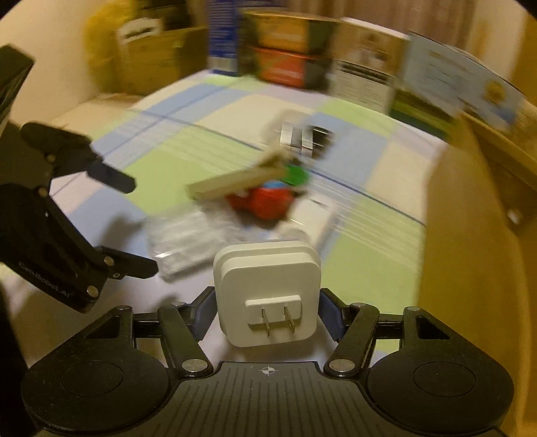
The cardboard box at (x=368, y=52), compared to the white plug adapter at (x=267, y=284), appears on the right side in the image.
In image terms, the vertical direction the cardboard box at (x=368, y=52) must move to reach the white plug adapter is down.
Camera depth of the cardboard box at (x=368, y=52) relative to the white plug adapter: farther.
